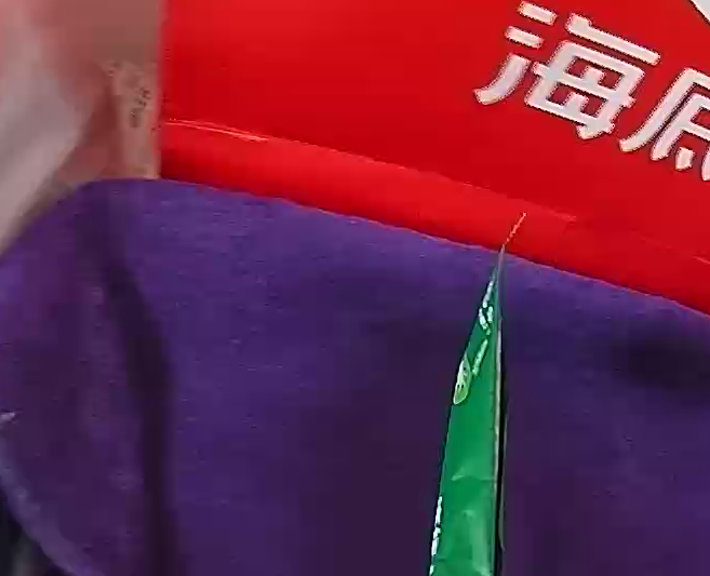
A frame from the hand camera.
- Is pixel (349,161) nearer to the camera than pixel (664,75), or the other way round?
- pixel (664,75)
- Is pixel (185,544) nearer to the camera than pixel (404,182), or the other way round?
- pixel (185,544)
- At what distance from the camera does pixel (4,232) appear? Round it.
- Depth: 0.14 m.
- Give me the depth of pixel (412,80). Round it.
- Pixel (412,80) sits about 0.13 m away.
- How far does pixel (237,284) lie from the point of view of this shot? Round it.
- It's roughly 0.16 m from the lens.
- I need the actual distance from pixel (349,161) to pixel (412,80), not the on-screen one. Round it.
- Close to 0.03 m.
- Please give distance of pixel (4,232) from pixel (185,544). Round it.
- Around 0.08 m, point to point.
